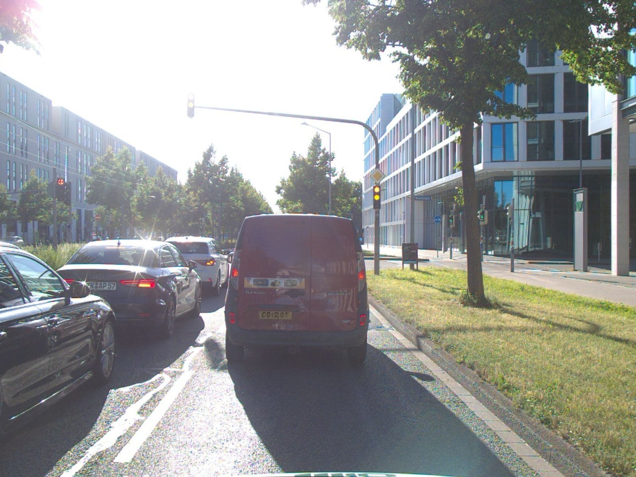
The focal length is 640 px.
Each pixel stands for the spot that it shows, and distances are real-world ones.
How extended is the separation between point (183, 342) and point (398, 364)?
331cm

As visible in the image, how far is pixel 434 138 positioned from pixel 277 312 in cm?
6285

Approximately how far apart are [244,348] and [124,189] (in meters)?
63.2

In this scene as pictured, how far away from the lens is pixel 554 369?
22.6 ft

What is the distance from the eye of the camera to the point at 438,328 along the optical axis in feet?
32.5

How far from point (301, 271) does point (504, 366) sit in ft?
8.07

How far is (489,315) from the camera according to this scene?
1169cm

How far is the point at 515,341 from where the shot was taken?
881cm

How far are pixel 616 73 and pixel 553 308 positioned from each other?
468 cm

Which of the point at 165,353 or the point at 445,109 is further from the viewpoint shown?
the point at 445,109

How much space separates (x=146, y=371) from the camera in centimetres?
729

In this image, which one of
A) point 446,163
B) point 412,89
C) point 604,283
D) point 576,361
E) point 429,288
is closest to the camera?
point 576,361

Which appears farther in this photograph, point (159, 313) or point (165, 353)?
point (159, 313)

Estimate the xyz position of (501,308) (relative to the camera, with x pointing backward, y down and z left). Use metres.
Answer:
(-12.69, 1.31, -3.62)

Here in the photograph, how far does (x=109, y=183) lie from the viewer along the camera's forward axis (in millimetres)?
67795

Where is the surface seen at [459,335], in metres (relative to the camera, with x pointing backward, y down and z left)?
(-9.30, 1.33, -2.04)

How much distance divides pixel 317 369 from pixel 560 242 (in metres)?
49.9

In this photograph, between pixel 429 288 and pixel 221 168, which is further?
pixel 221 168

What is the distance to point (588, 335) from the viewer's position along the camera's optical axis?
9.51m

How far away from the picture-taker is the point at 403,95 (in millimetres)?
15425

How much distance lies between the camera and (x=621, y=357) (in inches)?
309

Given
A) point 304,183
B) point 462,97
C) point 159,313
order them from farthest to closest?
point 304,183
point 462,97
point 159,313

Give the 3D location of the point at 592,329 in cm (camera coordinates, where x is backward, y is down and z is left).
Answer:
(-1030, 138, -437)
